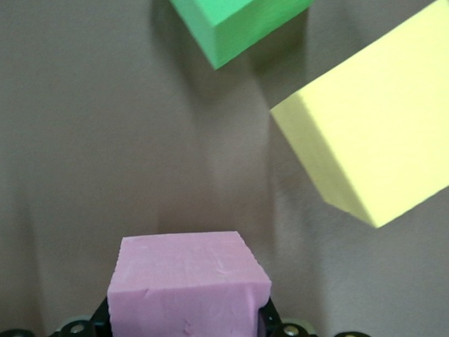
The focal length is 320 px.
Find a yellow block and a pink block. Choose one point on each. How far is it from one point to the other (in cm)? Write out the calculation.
Yellow block: pixel (376, 130), depth ≈ 11.4 cm
Pink block: pixel (186, 293), depth ≈ 11.5 cm
Gap across the image ≈ 9.0 cm
Depth gap = 11.5 - 11.4 = 0.1 cm
Total distance = √(gap across the image² + depth gap²) = √(9.0² + 0.1²) = 9.0 cm
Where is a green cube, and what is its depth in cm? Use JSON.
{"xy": [226, 19], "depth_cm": 11.4}
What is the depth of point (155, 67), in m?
0.173
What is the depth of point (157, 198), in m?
0.181
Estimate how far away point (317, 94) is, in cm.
11.4
